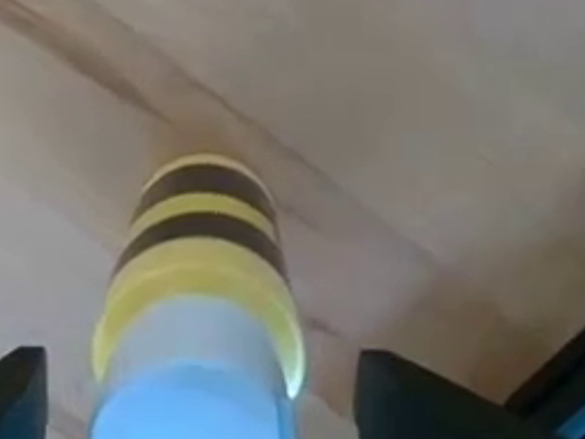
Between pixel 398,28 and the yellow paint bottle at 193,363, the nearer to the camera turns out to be the yellow paint bottle at 193,363.
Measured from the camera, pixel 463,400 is 9.3 cm away.
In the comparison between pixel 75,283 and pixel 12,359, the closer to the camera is pixel 12,359.
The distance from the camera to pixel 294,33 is 17.5 cm.
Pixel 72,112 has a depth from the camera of 17.5 cm.
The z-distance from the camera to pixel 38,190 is 18.0 cm.
